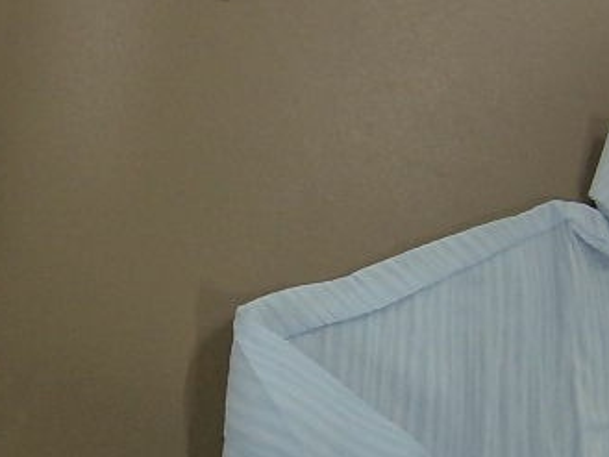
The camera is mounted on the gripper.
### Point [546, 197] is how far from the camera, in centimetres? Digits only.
34.8

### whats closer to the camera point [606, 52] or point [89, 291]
point [89, 291]

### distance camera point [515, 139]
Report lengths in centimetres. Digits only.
35.1

